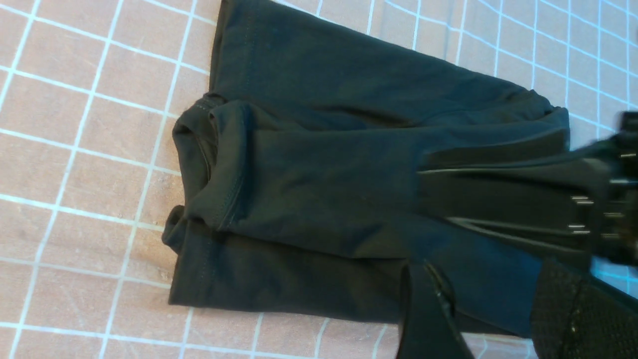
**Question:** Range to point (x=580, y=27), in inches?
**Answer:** Approximately 20.2 in.

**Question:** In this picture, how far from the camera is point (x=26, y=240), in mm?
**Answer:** Depth: 278 mm.

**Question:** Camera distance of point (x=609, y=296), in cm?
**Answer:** About 9.8 cm.

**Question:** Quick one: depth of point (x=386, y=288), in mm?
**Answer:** The depth is 341 mm.

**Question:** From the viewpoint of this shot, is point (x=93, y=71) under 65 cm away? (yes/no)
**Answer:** yes

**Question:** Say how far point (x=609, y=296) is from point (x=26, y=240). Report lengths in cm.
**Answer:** Around 30.3 cm, point to point.

